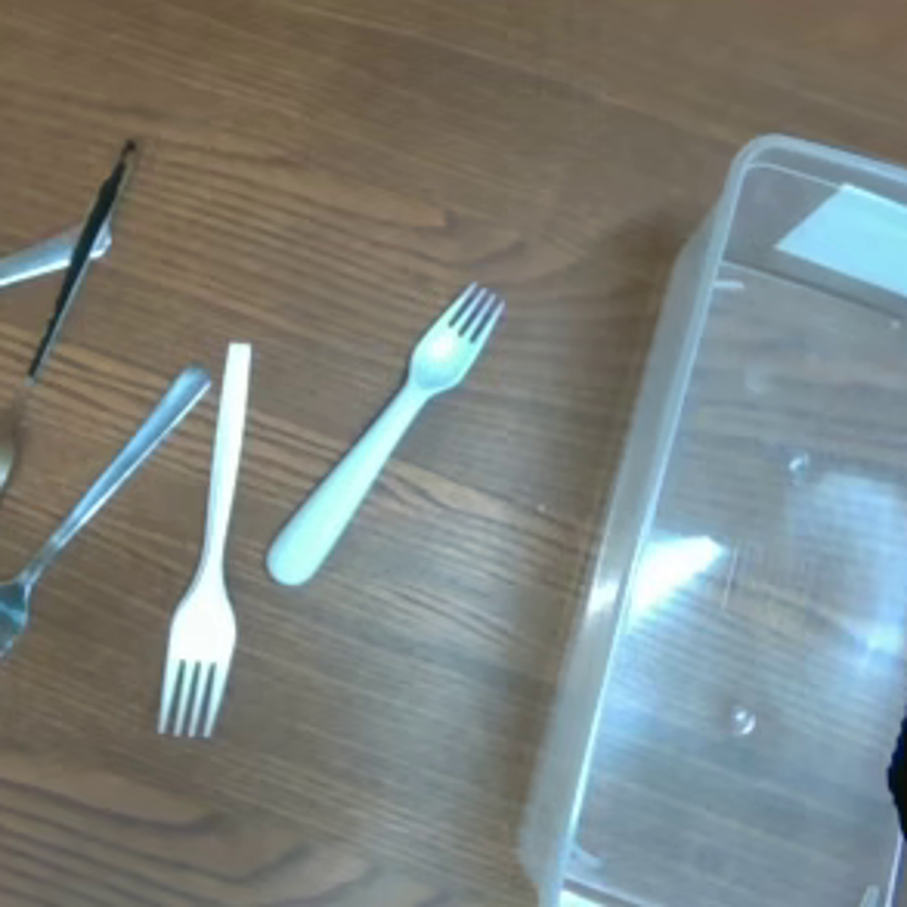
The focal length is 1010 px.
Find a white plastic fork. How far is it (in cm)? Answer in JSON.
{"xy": [205, 617], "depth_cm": 42.5}
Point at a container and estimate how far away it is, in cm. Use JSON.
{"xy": [880, 499], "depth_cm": 47.0}
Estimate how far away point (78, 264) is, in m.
0.461
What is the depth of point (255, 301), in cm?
46.7
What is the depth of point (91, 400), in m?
0.446
